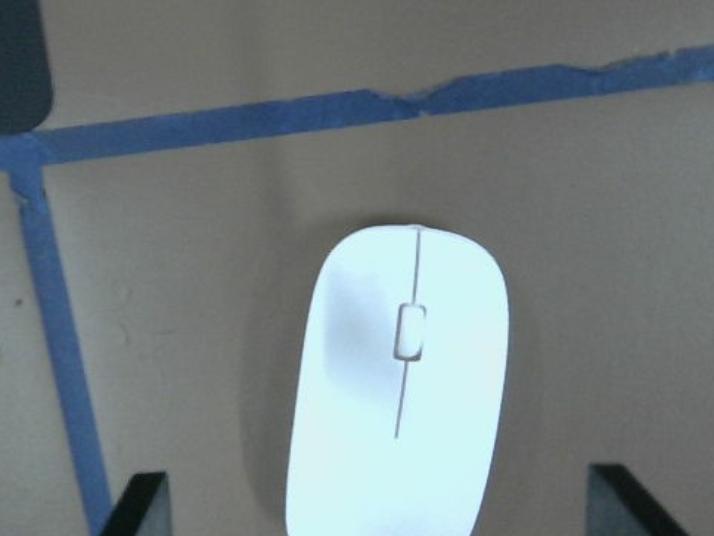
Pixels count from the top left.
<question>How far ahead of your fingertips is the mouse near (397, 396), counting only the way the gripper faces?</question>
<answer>The fingertips would draw level with the mouse near (397, 396) after a forward move of 37 mm.</answer>
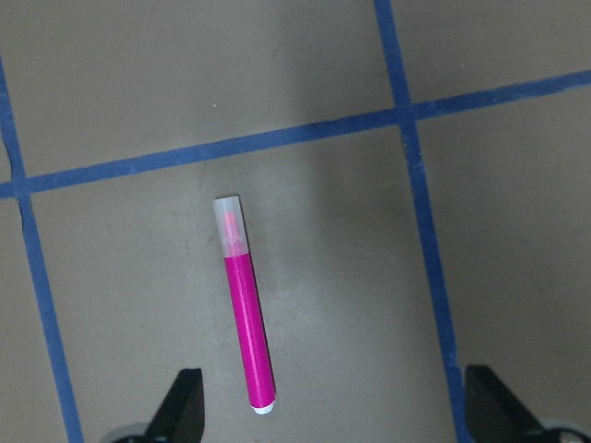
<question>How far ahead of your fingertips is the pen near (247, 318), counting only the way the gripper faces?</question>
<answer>The fingertips would draw level with the pen near (247, 318) after a forward move of 95 mm.</answer>
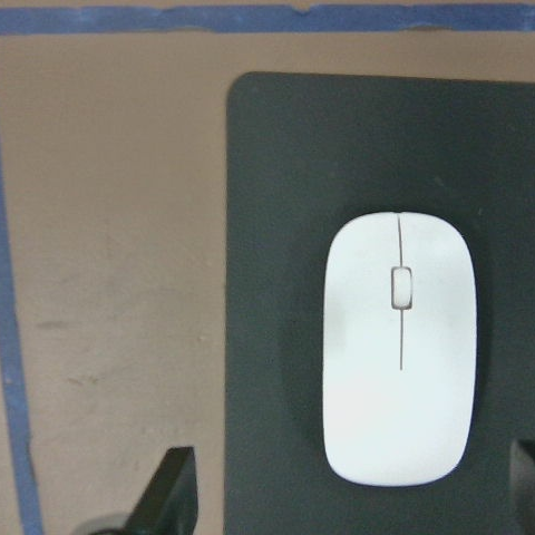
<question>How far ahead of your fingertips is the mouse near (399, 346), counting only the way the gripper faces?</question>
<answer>The fingertips would draw level with the mouse near (399, 346) after a forward move of 38 mm.</answer>
